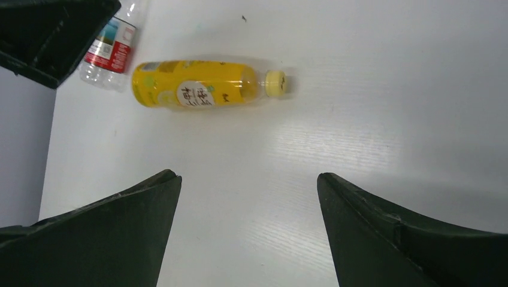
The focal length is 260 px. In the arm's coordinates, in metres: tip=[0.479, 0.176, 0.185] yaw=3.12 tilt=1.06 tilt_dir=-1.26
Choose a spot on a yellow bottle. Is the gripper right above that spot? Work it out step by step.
Yellow bottle: at (197, 84)
Going straight down, the gripper lands at: (323, 170)
Gap right in the image: about -0.137 m
Gap up in the image: about 0.106 m
Image right, in the arm's axes = (cos(yaw), sin(yaw)) = (cos(3.12), sin(3.12)) = (-1.000, 0.022)
Image up, in the arm's axes = (-sin(yaw), cos(yaw)) = (-0.022, -1.000)
Move = gap right * image right + gap up * image up = -0.137 * (-1.000, 0.022) + 0.106 * (-0.022, -1.000) = (0.135, -0.109) m
New position = tip + move = (0.479, 0.176) + (0.135, -0.109) = (0.614, 0.067) m
Length of the move = sqrt(0.135^2 + (-0.109)^2) = 0.174 m
Lined up (within 0.02 m)? 0.174 >= 0.02, so no
